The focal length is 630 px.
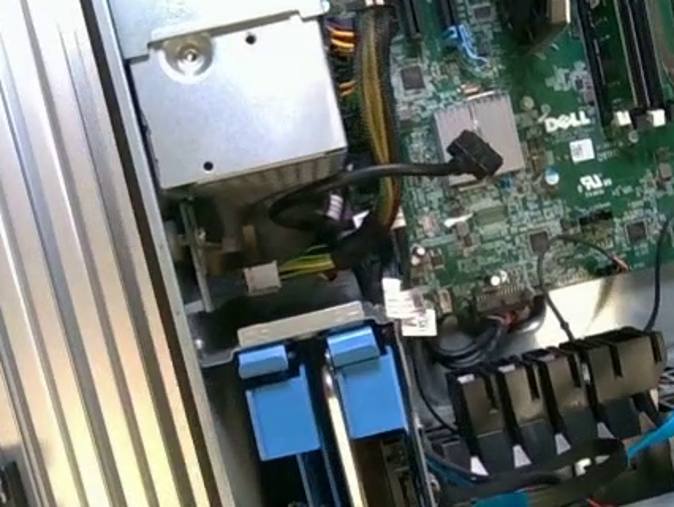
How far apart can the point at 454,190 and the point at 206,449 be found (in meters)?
0.22

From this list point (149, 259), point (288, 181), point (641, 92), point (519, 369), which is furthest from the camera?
point (641, 92)

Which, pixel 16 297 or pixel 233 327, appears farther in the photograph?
pixel 16 297

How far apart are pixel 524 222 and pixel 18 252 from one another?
0.30 meters

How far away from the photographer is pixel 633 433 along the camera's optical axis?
28.0cm

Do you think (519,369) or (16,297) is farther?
(16,297)

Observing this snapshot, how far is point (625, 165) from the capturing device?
0.36 meters

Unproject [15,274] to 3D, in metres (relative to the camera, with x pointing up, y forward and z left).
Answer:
(-0.013, 0.369, 0.190)

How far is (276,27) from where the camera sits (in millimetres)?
207

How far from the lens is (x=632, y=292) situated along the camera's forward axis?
1.240ft

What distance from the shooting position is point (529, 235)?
1.182ft

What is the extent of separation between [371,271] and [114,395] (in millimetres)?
176

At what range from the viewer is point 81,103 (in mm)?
372

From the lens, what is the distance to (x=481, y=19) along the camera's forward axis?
1.179 feet

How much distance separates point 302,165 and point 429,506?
133mm

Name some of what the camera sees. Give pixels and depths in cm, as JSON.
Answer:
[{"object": "disk", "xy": [371, 396], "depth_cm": 21.7}]

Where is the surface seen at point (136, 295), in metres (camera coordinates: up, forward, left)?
(-0.025, 0.374, 0.120)

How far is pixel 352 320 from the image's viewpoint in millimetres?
218
